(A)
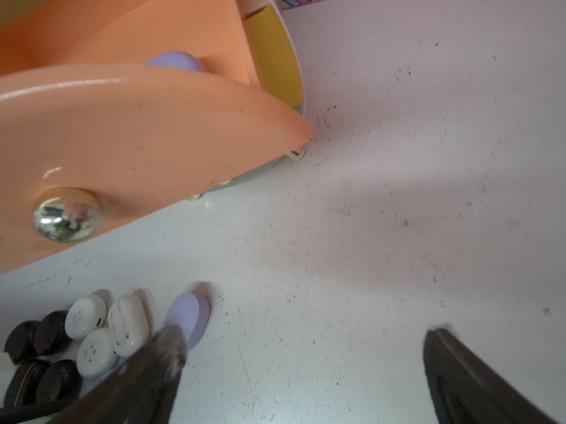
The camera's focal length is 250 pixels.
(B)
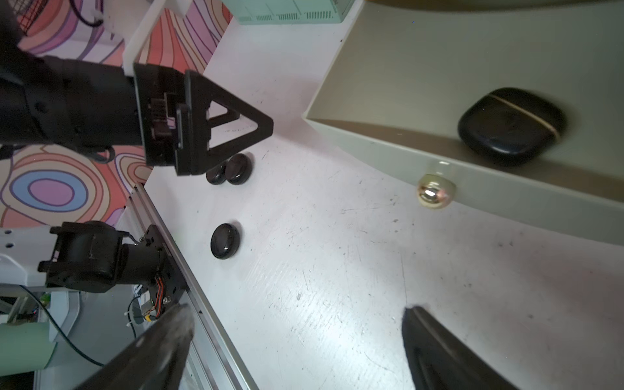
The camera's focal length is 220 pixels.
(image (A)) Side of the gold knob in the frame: left.
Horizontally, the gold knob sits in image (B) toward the right.
